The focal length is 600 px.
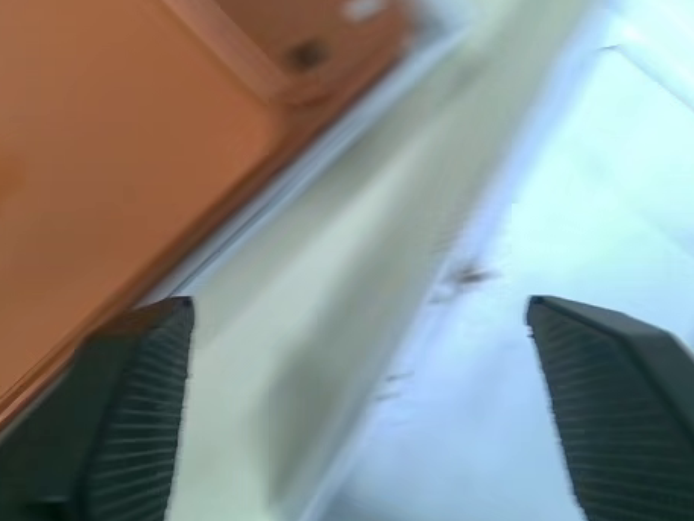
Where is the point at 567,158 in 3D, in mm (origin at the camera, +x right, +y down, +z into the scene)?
(71, -33, 199)

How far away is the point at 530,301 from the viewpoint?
10.5 centimetres

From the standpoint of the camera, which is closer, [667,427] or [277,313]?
[667,427]

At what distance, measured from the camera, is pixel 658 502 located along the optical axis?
0.224ft

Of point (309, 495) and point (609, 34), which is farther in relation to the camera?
point (609, 34)

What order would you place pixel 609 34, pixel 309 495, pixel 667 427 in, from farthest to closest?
pixel 609 34 → pixel 309 495 → pixel 667 427

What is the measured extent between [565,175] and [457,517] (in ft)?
0.36

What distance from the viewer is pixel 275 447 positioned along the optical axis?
15.2 centimetres

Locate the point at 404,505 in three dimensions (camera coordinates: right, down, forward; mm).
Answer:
(15, 65, 158)

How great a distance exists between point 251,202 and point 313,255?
2.6 centimetres

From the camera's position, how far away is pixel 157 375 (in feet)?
0.26

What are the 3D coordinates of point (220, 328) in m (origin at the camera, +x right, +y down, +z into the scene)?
(-0.033, 0.018, 0.155)

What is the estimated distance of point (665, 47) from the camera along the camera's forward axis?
0.22 m

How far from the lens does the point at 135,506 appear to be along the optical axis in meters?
0.07

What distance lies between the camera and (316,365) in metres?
0.16

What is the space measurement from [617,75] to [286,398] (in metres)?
0.16

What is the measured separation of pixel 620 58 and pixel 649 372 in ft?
0.57

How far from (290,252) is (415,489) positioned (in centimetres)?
7.2

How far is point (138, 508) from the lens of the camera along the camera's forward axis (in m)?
0.07

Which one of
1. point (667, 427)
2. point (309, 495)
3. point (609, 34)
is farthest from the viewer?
point (609, 34)

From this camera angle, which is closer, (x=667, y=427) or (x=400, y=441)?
(x=667, y=427)

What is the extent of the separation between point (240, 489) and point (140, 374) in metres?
0.09

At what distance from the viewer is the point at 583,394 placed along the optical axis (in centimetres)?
8.5
